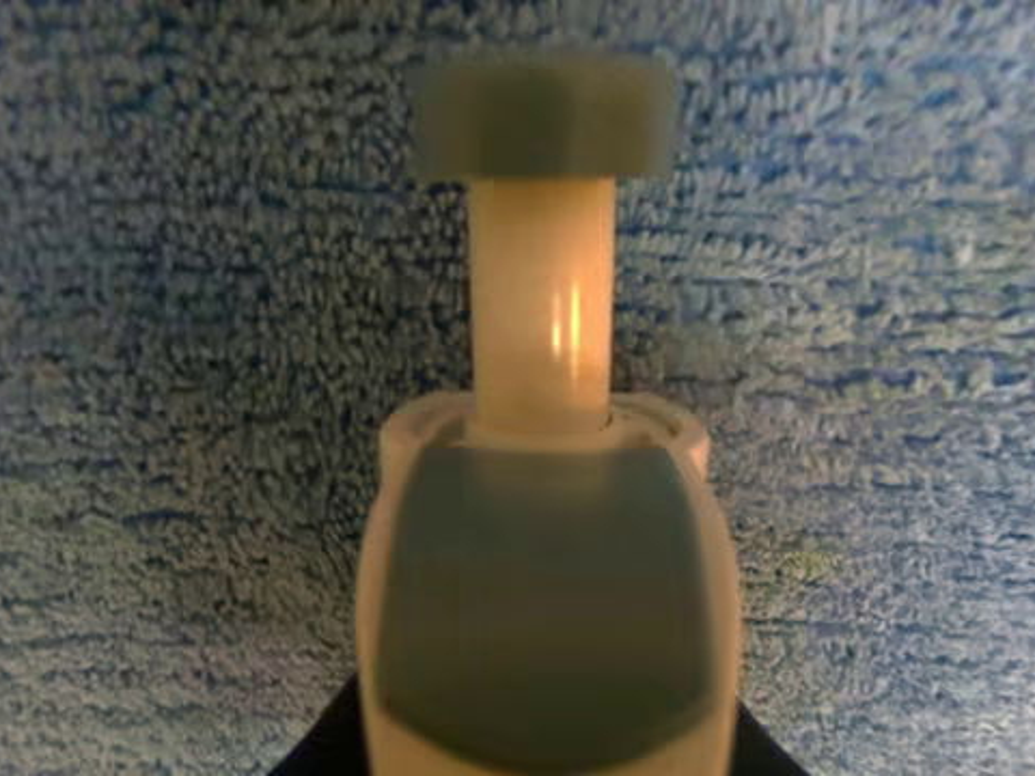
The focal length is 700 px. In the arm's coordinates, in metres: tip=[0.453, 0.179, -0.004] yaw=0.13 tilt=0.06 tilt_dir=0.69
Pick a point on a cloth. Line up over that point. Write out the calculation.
Cloth: at (100, 324)
Spot straight below the gripper: (519, 625)
Error right in the image ~ -0.047 m
Error up in the image ~ 0.047 m
Image right, in the arm's axes = (cos(yaw), sin(yaw)) = (cos(0.13), sin(0.13)) = (0.992, 0.130)
Image up, in the arm's axes = (-sin(yaw), cos(yaw)) = (-0.130, 0.992)
Move = error right * image right + error up * image up = -0.047 * (0.992, 0.130) + 0.047 * (-0.130, 0.992) = (-0.053, 0.041) m
Target = tip + move = (0.453, 0.179) + (-0.053, 0.041) = (0.400, 0.220) m
Distance to move = sqrt((-0.053)**2 + 0.041**2) = 0.067 m
Already lined up (within 0.02 m)? 0.067 >= 0.02, so no
